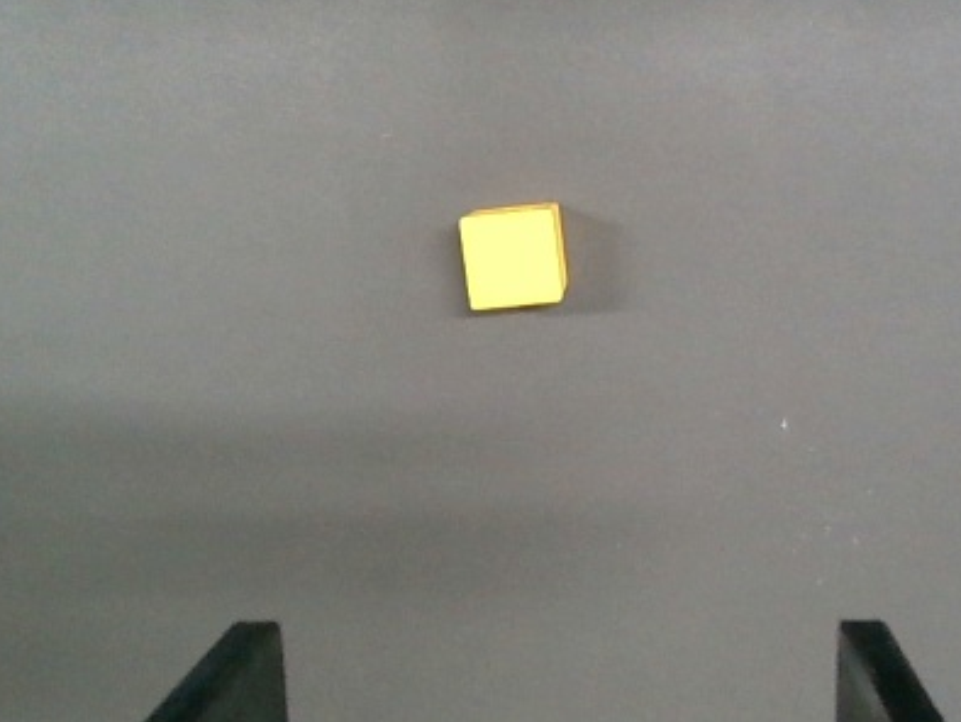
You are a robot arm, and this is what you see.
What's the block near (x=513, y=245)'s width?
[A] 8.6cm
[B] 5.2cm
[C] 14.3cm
B
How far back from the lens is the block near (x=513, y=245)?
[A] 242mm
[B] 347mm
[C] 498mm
C
